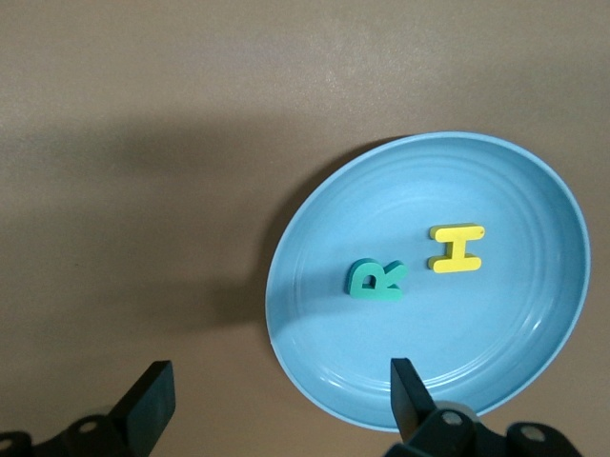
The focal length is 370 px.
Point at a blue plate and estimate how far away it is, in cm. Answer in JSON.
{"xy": [479, 332], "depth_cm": 25.3}
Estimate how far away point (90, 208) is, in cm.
21.0
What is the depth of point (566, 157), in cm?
22.7
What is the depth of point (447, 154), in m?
0.210
